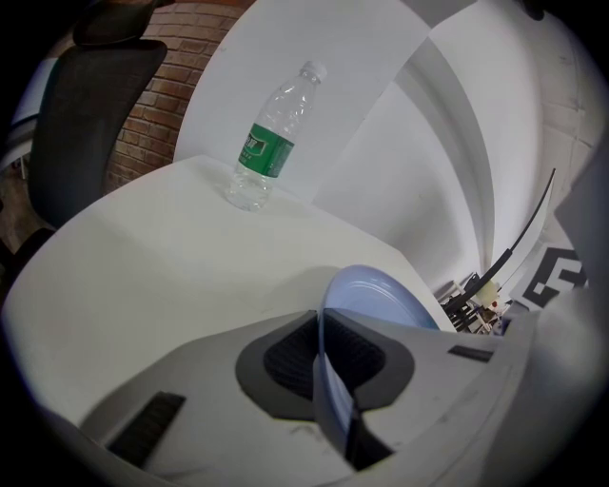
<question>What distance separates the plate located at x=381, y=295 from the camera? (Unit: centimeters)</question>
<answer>19.9</answer>
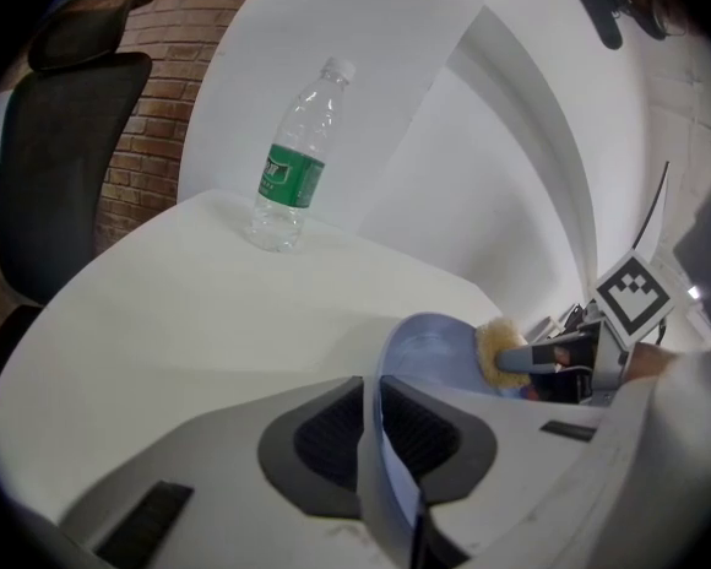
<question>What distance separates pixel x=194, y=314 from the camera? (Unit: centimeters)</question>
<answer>11.3</answer>
